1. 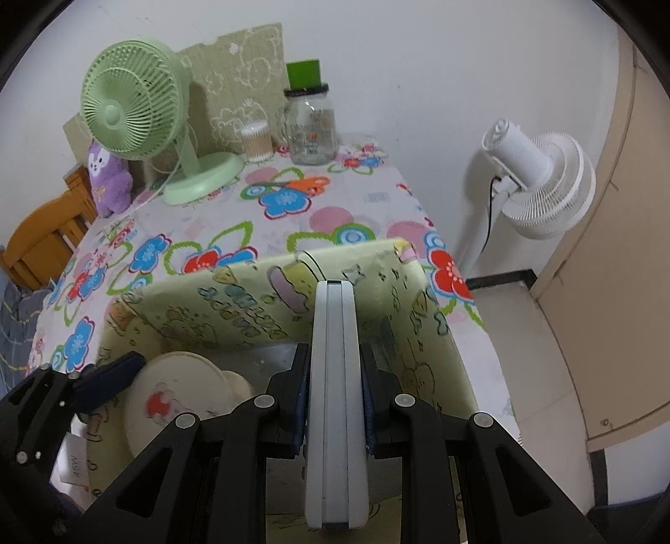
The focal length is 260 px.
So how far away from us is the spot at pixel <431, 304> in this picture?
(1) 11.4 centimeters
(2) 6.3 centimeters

1

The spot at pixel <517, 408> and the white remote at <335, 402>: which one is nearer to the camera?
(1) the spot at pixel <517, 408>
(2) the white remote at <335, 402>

2

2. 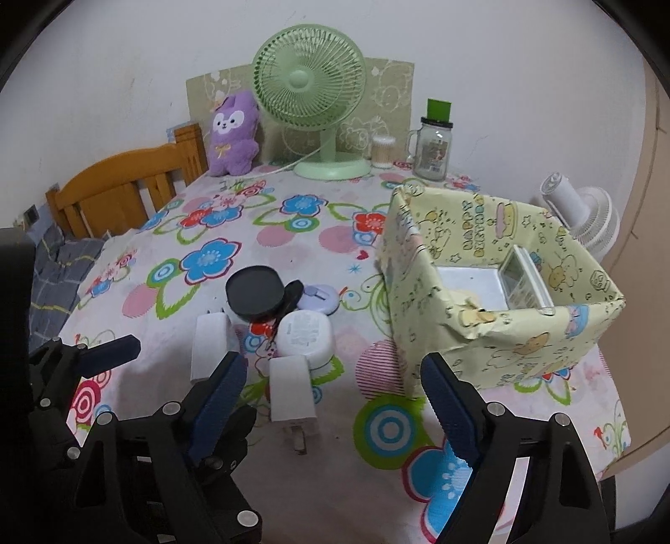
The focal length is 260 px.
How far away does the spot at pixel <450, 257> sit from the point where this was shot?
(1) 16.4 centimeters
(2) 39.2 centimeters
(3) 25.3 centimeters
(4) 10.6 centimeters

3

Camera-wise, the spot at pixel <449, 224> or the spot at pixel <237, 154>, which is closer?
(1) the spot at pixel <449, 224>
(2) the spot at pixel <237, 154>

1

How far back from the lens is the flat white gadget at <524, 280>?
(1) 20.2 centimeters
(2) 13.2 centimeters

1

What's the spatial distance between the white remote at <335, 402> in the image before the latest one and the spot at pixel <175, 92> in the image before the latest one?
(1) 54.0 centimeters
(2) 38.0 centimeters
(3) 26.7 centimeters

2

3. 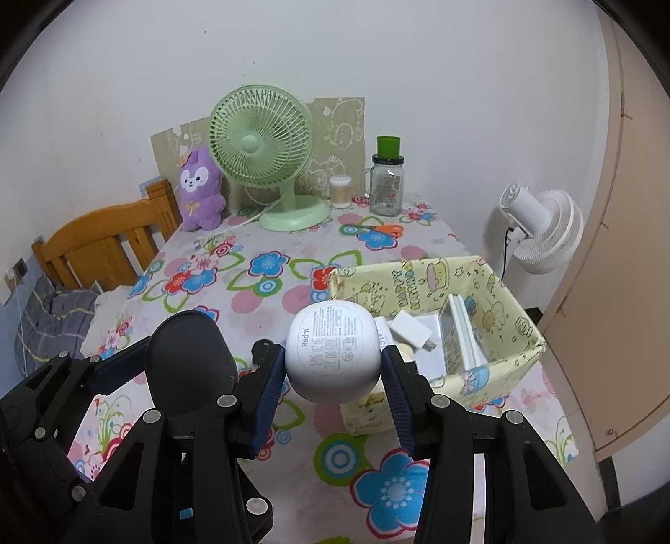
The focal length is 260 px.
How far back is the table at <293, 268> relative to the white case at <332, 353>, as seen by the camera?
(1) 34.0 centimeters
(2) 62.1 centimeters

1

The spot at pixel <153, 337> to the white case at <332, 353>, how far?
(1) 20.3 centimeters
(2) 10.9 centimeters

2

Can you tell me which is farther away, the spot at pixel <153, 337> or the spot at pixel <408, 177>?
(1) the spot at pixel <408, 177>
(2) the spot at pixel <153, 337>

1

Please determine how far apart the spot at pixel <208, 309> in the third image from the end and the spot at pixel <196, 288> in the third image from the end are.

1.9 centimeters

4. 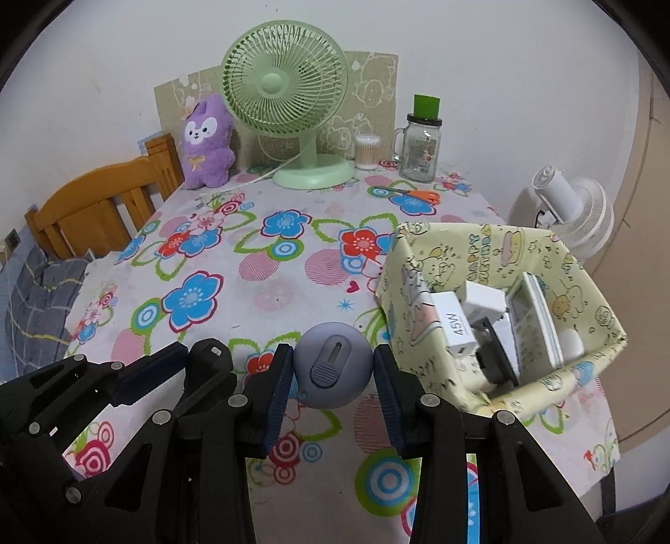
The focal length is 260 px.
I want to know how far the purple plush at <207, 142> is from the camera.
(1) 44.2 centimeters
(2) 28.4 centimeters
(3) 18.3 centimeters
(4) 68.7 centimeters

1

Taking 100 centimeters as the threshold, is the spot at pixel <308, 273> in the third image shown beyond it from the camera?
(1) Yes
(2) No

2

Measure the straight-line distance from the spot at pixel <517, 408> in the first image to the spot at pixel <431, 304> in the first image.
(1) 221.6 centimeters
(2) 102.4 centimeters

2

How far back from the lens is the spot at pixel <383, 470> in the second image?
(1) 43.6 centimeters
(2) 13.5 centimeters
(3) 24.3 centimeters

2

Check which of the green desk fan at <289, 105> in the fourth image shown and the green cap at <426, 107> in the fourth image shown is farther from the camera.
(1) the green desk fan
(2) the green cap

2

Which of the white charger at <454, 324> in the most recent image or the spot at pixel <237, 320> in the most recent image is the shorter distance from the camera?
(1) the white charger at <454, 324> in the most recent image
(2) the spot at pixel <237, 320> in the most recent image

1

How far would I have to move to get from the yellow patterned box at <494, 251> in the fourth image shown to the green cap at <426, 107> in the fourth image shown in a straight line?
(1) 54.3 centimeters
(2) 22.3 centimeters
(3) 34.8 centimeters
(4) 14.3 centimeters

3

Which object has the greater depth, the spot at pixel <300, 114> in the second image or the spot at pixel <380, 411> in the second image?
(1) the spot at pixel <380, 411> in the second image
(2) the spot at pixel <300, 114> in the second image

2

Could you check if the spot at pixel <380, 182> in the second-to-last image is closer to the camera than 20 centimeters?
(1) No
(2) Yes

1

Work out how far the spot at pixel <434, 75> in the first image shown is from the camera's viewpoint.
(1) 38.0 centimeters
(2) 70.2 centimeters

1

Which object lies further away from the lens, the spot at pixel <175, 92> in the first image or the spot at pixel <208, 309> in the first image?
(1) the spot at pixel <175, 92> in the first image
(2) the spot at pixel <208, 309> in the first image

1

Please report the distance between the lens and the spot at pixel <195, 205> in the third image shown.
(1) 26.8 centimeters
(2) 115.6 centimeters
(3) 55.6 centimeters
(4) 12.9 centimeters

3

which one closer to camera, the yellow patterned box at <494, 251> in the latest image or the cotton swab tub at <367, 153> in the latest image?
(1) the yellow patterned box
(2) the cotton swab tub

1

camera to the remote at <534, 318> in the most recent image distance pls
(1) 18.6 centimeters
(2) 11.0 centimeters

1

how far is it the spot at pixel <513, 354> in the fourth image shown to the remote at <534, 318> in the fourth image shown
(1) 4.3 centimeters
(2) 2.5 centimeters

1

